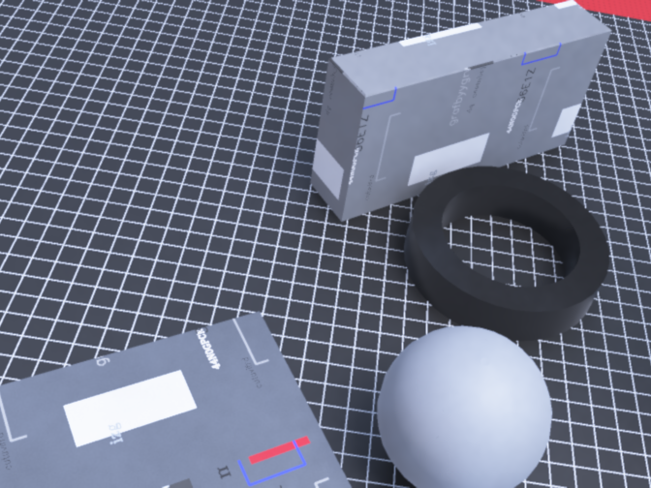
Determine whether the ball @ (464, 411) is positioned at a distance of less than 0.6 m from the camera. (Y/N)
Y
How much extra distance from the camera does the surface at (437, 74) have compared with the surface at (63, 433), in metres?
0.082 m
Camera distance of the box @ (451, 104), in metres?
0.465 m
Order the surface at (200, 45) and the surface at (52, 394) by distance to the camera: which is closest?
the surface at (52, 394)
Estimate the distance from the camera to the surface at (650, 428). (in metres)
0.414 m
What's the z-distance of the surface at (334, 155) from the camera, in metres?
0.469 m
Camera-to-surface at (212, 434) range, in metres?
0.370 m
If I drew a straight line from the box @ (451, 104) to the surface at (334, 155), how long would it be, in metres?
0.069 m
